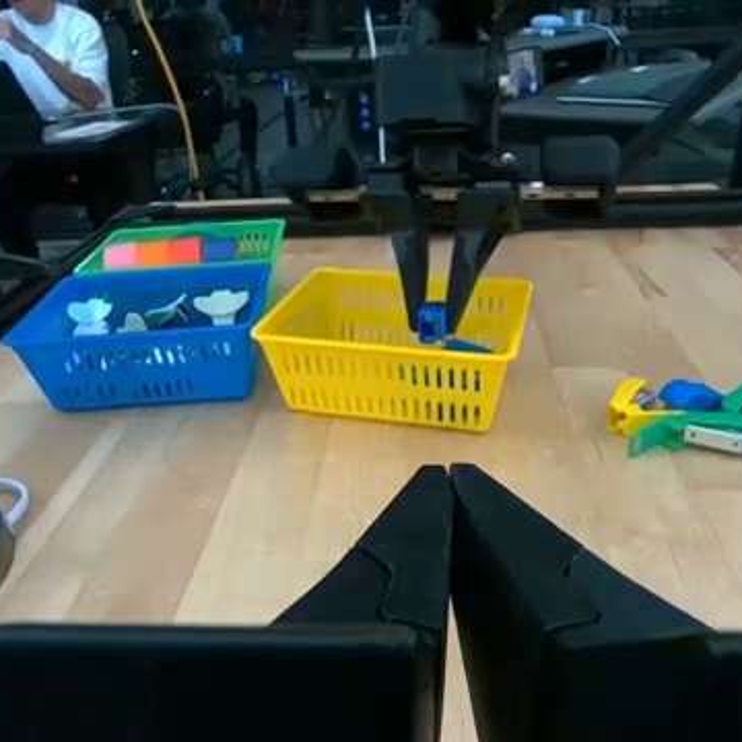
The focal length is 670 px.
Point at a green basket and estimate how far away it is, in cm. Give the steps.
Pixel: (256, 233)
Edge pixels: (97, 246), (281, 244)
Size in pixels = √((281 - 97)² + (246 - 244)²) = 184 px
Actual size ≈ 15.0 cm
Depth = focal length × actual size / size in pixels = 670 × 15.0 / 184 = 54.6 cm
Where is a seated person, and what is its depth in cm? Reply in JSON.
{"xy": [46, 50], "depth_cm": 209.9}
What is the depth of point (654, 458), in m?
0.352
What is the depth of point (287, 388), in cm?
39.6
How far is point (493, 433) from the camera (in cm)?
37.9
